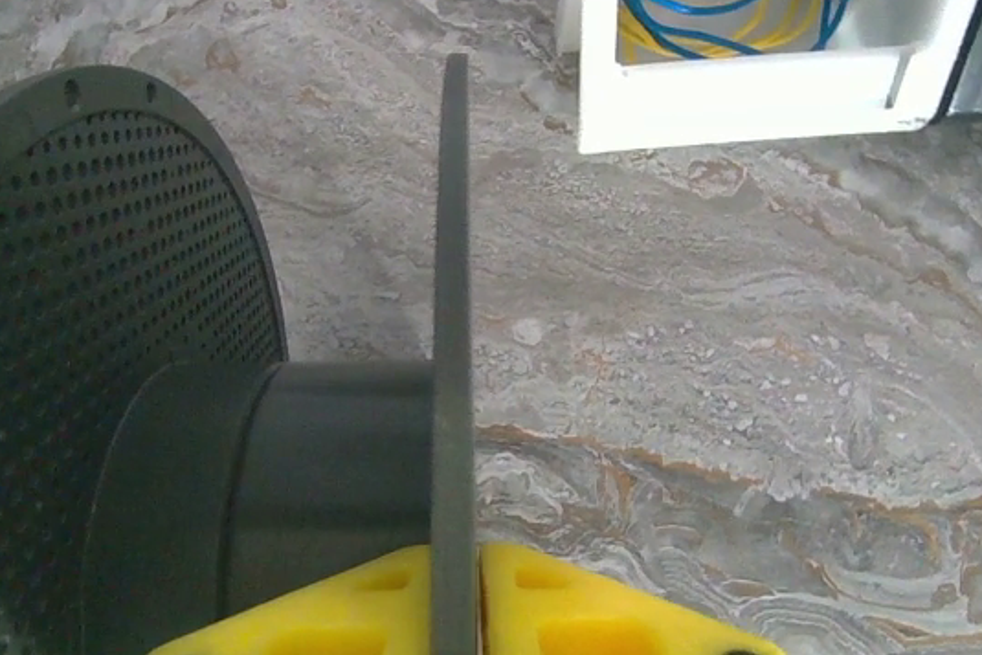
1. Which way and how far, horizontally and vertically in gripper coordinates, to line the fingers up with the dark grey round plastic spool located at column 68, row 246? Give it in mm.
Move the gripper 65 millimeters left and 30 millimeters up.
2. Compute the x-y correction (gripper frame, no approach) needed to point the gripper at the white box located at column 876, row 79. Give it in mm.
The sideways and vertical offset from the gripper's axis to the white box located at column 876, row 79 is 139 millimeters right and 39 millimeters up.
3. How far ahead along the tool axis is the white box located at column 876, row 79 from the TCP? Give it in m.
Close to 0.180 meters.
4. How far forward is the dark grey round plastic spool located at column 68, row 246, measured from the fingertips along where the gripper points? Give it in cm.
4.3 centimeters more.
